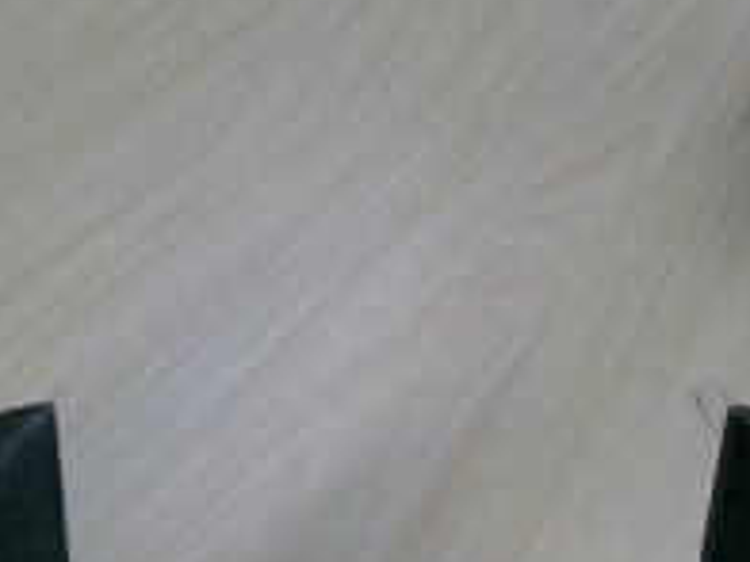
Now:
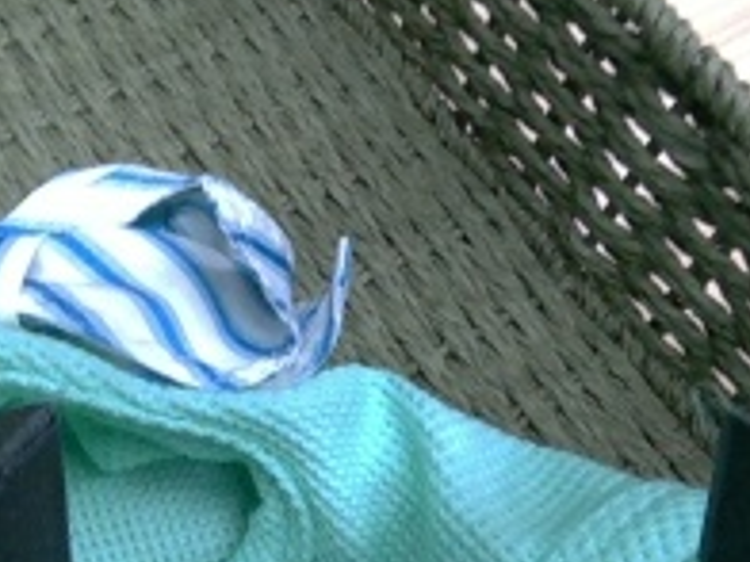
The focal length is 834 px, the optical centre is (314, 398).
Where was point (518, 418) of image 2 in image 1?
out of view
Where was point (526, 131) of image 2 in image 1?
out of view
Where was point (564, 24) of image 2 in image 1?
out of view
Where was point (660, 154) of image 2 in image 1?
out of view
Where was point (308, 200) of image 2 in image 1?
out of view
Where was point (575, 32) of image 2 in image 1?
out of view
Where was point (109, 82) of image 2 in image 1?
out of view
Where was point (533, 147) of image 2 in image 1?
out of view
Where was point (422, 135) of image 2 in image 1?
out of view
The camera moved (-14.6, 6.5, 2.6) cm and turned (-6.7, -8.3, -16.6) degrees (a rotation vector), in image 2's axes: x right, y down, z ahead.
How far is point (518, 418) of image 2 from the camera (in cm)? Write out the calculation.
In image 1: out of view, so can't triangulate
Depth ≈ 18.4 cm
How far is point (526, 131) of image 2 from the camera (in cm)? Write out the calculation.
In image 1: out of view, so can't triangulate
Depth ≈ 18.5 cm
